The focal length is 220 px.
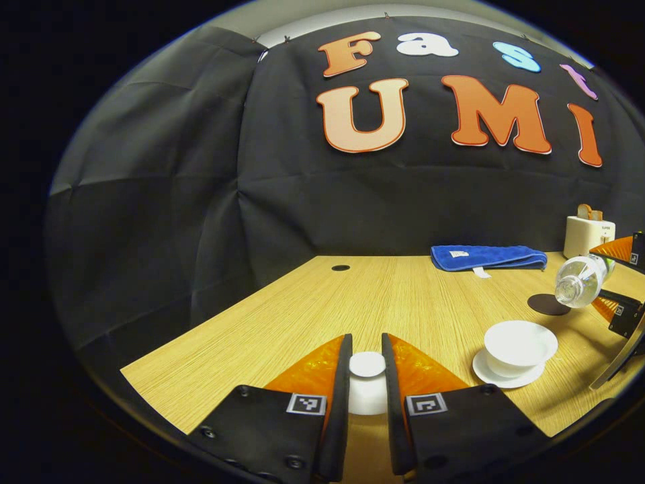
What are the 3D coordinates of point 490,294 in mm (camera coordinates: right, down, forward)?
(344, 125, 334)

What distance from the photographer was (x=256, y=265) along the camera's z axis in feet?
2.624

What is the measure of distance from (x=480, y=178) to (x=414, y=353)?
64.7 centimetres

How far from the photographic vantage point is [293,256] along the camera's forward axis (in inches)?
31.08

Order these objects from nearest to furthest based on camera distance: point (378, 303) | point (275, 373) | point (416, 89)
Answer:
point (275, 373) < point (378, 303) < point (416, 89)

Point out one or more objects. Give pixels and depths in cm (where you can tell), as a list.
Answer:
- lid [366, 367]: 9.5 cm
- open teacup [519, 343]
- counter [310, 316]: 36.7 cm

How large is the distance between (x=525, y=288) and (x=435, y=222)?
364 millimetres

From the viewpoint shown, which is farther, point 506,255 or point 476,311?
point 506,255

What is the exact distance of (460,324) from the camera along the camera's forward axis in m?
0.268

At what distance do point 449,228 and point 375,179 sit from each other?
293 millimetres

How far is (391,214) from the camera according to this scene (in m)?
0.650

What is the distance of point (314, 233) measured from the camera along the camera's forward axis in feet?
2.461

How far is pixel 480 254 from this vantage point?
0.500 meters

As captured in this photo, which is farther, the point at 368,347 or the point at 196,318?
the point at 196,318

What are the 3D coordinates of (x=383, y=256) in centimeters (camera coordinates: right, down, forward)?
(20.8, 5.6, 70.8)

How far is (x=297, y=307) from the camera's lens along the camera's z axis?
409mm

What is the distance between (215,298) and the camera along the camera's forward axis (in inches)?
24.29

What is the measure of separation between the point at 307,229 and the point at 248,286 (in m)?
0.328
